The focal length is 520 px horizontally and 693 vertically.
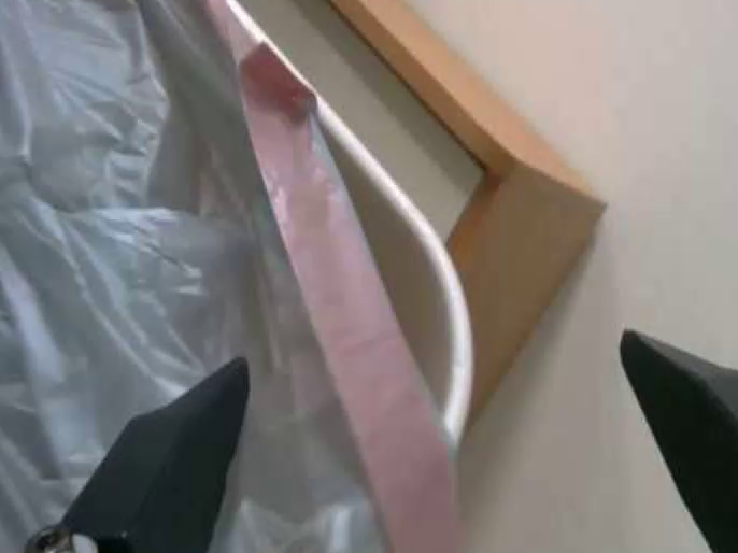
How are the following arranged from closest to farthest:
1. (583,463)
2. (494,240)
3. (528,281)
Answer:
(494,240), (528,281), (583,463)

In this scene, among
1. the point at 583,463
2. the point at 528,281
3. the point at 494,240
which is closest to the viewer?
the point at 494,240

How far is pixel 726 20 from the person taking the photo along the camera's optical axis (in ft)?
1.634

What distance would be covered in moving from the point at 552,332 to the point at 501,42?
26.5 cm

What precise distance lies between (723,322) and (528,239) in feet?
0.827

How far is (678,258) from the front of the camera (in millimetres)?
523

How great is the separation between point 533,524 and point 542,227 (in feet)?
1.087

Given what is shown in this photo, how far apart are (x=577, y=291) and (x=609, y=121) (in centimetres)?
14.2

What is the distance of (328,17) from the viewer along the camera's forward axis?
1.218ft

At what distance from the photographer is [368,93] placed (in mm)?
357

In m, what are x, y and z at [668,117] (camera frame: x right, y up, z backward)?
(0.308, 0.122, -0.527)

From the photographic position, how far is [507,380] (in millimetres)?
632

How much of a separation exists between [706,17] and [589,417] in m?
0.330

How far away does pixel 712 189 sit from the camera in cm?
50.5

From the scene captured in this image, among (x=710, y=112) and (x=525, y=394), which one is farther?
(x=525, y=394)

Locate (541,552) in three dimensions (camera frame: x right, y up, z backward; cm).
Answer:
(20.9, -25.0, -60.9)

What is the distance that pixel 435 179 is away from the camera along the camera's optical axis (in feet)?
1.085

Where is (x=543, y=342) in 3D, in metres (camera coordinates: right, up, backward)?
(0.206, -0.058, -0.604)

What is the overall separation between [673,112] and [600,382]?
0.225 meters

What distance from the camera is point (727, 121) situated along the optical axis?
1.632ft

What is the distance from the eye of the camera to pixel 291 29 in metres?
0.394

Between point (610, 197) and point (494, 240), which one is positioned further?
point (610, 197)

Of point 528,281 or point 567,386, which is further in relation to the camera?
point 567,386
